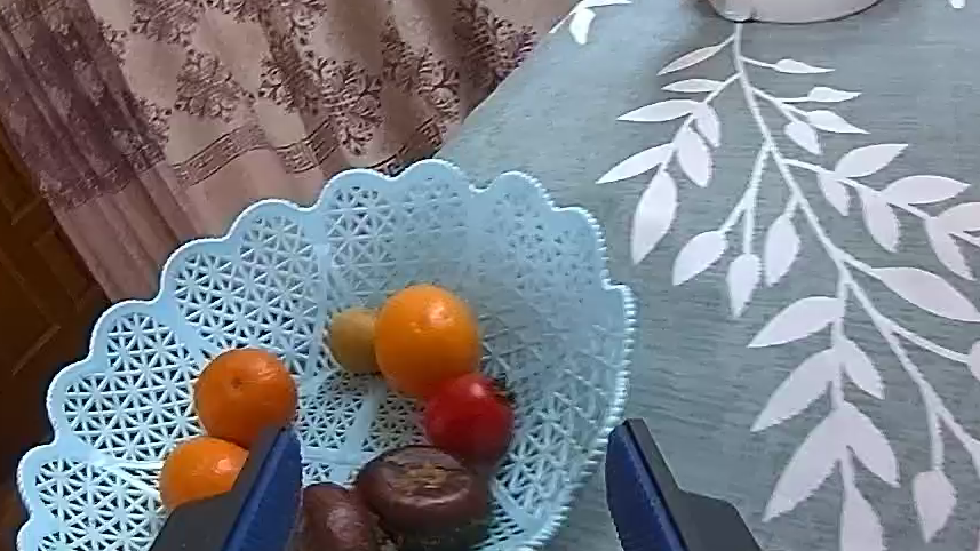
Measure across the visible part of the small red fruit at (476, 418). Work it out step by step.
Real size ≈ 2.9 cm
Edge pixels: (430, 395), (510, 436)
Size in pixels = √((510 − 430)² + (436 − 395)²) = 90 px
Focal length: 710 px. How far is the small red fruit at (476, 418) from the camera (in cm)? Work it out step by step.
Depth = focal length × real size ÷ size in pixels = 710 × 2.9 ÷ 90 = 22.9 cm
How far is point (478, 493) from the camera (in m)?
0.20
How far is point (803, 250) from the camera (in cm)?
24.9
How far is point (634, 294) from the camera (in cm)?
26.5
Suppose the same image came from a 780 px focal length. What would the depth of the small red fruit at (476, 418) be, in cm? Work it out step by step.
Depth = focal length × real size ÷ size in pixels = 780 × 2.9 ÷ 90 = 25.1 cm
